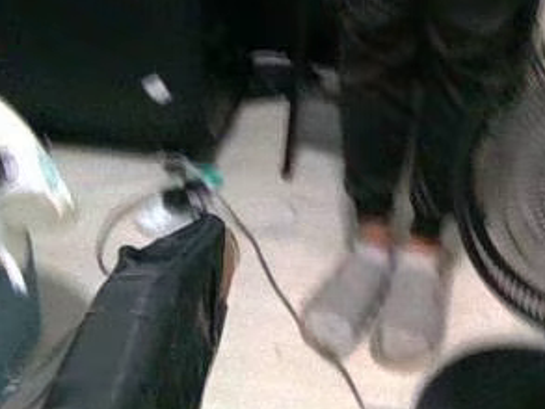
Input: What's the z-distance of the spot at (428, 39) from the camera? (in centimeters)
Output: 104.9
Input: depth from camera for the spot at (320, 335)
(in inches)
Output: 46.0
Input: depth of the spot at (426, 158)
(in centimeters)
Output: 114.9
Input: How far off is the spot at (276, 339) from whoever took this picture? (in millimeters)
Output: 1189
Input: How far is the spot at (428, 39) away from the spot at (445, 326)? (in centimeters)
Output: 46.2
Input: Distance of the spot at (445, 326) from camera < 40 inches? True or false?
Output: False
